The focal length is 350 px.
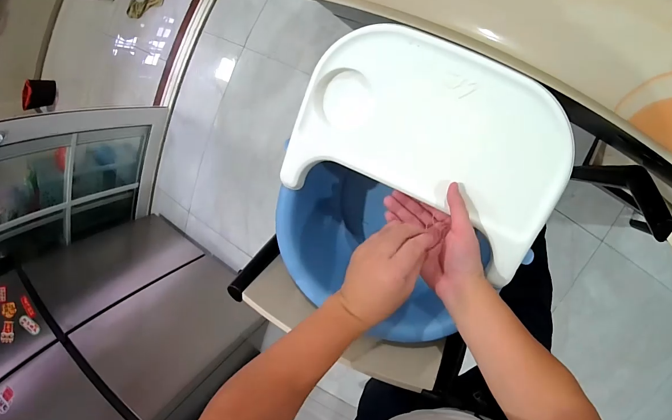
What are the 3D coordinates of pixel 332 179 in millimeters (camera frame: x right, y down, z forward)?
(-8, -53, 611)

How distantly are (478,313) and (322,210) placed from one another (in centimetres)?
33.8

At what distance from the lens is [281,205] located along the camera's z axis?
1.763ft

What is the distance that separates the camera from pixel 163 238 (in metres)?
1.63

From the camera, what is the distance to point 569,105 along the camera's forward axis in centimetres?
43.3

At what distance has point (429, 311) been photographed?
49.7 centimetres

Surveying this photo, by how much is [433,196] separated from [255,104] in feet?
3.42

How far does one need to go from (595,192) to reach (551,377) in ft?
3.03

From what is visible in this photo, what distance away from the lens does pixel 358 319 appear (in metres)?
0.39

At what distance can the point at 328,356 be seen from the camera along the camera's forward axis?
1.236 ft

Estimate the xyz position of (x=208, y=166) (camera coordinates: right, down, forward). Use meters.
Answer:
(-0.563, -0.190, 1.456)

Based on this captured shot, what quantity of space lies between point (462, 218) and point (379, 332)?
0.24 metres

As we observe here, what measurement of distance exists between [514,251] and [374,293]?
0.629 feet

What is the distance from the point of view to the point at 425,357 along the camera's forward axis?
21.09 inches

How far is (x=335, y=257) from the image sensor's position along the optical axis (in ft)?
1.97

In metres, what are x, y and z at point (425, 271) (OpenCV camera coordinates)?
(0.113, 0.079, 0.434)

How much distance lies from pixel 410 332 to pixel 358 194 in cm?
25.9

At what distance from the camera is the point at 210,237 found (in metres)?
1.52
